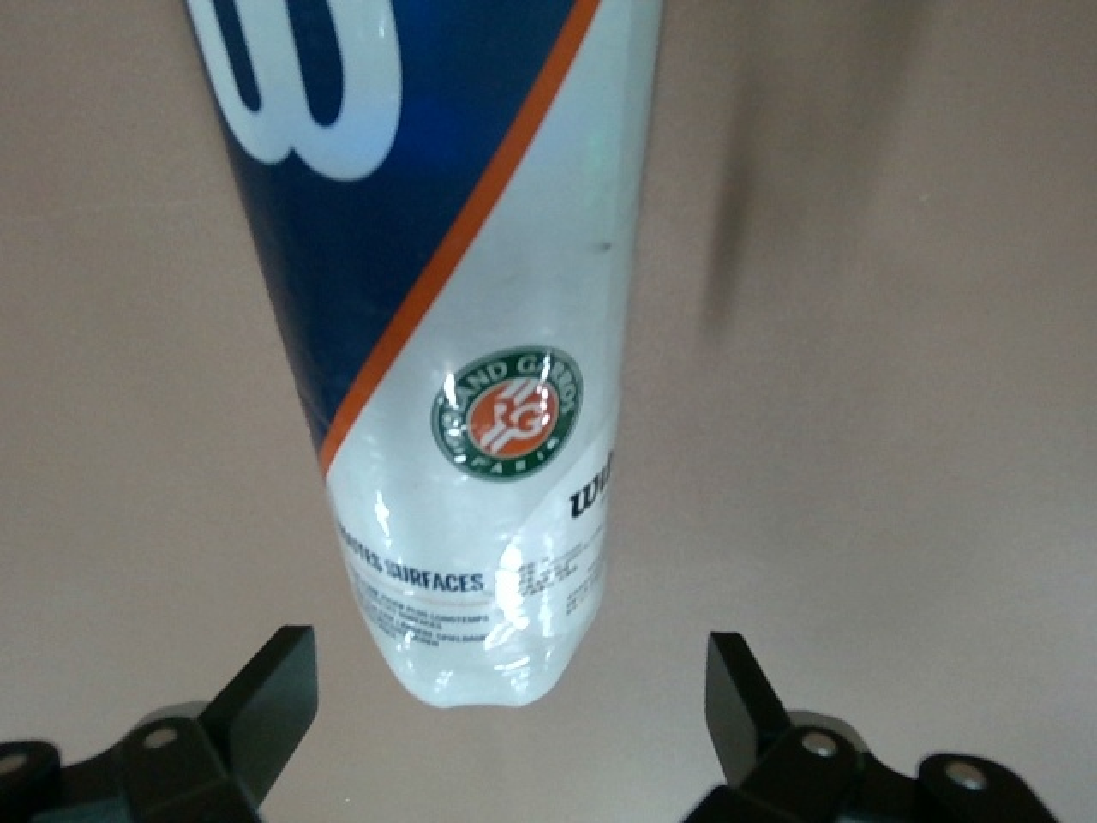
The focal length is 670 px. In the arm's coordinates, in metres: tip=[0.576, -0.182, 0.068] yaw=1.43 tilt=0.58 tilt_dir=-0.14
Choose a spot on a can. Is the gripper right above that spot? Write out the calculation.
Can: pixel (436, 158)
Spot straight below the gripper: (513, 651)
Error right in the picture: about -0.002 m
Error up in the picture: about 0.124 m
Picture right, in the arm's axes = (cos(yaw), sin(yaw)) = (cos(1.43), sin(1.43)) = (0.140, 0.990)
Picture up, in the arm's axes = (-sin(yaw), cos(yaw)) = (-0.990, 0.140)
Move = error right * picture right + error up * picture up = -0.002 * (0.140, 0.990) + 0.124 * (-0.990, 0.140) = (-0.123, 0.015) m
Goal = tip + move = (0.576, -0.182) + (-0.123, 0.015) = (0.453, -0.167) m
Distance to move = sqrt((-0.123)^2 + 0.015^2) = 0.124 m
Lined up (within 0.02 m)? 0.124 >= 0.02, so no
